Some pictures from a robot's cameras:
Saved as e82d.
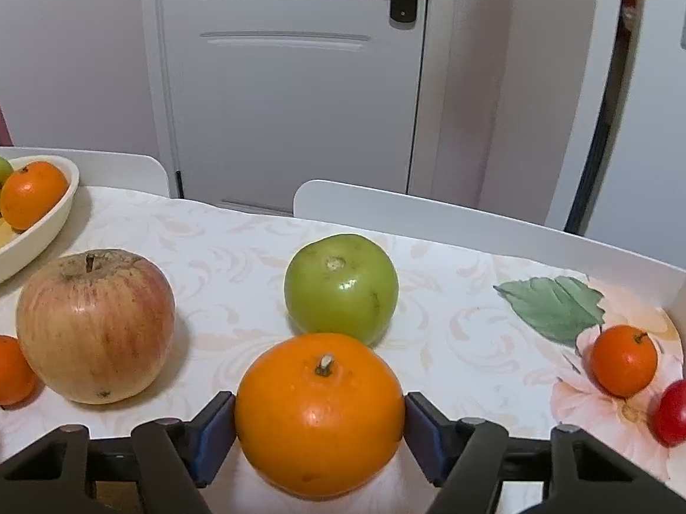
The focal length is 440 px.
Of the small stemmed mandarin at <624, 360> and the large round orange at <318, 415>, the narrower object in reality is the small stemmed mandarin.
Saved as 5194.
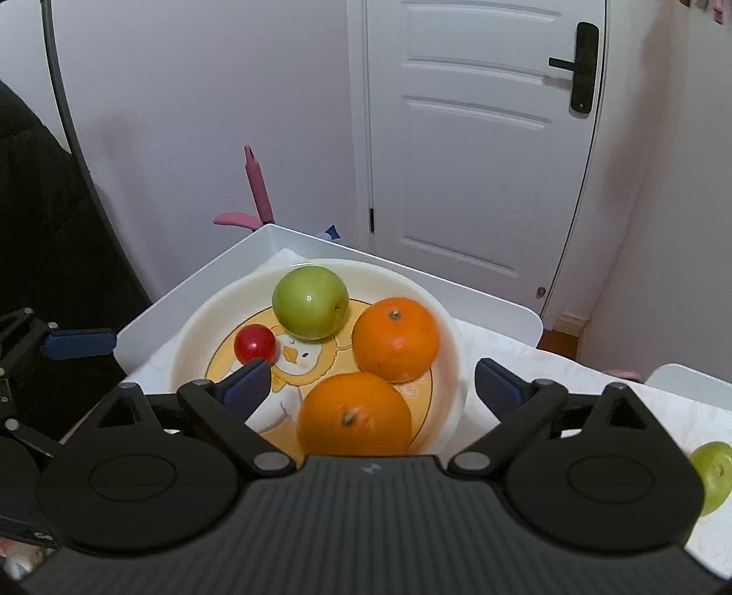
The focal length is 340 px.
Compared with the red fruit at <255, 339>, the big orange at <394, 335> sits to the right in the photo.
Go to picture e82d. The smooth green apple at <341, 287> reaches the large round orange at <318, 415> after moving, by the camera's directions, 1.0 cm to the left, 3.7 cm down and 6.8 cm back.
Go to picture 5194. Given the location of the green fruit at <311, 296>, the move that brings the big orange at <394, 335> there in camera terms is 5.5 cm to the left, 2.3 cm up and 2.2 cm forward.
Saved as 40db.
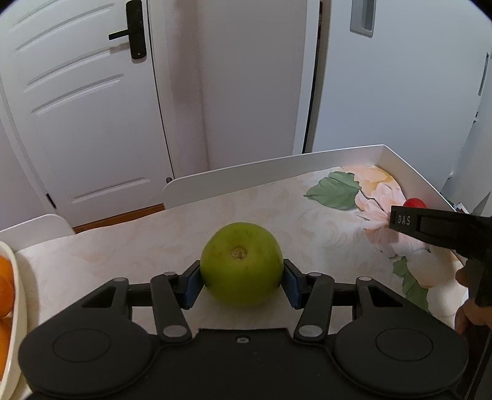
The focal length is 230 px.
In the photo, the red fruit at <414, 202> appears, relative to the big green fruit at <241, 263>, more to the right.
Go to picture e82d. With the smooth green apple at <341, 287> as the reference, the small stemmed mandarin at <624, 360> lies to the right in the picture.
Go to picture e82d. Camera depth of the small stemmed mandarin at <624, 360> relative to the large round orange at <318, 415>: farther.
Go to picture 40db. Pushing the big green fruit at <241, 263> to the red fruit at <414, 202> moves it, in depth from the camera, farther
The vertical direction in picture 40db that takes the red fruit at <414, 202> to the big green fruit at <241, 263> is down.
